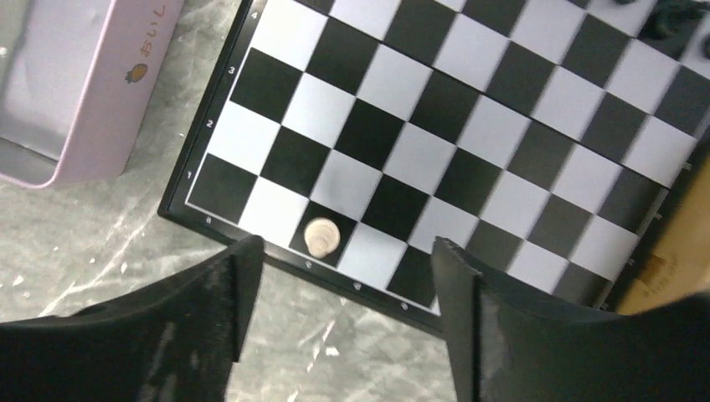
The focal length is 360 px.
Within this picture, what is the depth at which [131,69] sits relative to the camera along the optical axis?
188 millimetres

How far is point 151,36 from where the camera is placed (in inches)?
7.56

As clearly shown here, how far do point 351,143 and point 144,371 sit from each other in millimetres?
152

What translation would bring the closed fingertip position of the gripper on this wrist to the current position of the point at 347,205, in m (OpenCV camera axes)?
(-0.003, -0.015, 0.062)

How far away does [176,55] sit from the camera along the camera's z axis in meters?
0.212

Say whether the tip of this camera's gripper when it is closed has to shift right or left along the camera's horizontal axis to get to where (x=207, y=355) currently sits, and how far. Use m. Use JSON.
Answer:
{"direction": "left", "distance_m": 0.039}

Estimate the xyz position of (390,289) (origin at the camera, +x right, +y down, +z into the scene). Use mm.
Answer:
(18, 54, 220)

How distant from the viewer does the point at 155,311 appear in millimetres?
81

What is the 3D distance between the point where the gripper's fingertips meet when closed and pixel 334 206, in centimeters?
6.4

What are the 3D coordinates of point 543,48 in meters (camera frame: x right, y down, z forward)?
(0.102, -0.084, 0.201)

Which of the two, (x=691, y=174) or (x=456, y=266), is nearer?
(x=456, y=266)

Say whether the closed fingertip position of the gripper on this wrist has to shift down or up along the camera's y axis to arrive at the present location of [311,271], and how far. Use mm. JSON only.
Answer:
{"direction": "down", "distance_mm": 25}

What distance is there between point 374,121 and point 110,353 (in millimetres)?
165

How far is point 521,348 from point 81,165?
0.212 metres

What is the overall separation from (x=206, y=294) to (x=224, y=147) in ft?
0.389

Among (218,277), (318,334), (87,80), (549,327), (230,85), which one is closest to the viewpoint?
(549,327)

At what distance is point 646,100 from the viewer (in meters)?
0.207

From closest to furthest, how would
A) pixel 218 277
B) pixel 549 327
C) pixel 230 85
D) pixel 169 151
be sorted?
1. pixel 549 327
2. pixel 218 277
3. pixel 230 85
4. pixel 169 151

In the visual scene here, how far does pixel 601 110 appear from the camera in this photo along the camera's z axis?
207mm

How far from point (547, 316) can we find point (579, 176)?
0.584 feet

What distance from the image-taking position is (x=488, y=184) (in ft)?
0.695

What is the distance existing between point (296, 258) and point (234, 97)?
9.8 cm

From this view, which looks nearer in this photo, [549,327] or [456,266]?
[549,327]

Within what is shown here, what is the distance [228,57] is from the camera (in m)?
0.198

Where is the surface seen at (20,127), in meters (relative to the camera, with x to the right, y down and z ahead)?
(-0.204, -0.043, 0.215)

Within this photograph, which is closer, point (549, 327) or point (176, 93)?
point (549, 327)

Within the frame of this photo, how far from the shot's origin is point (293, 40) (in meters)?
0.197
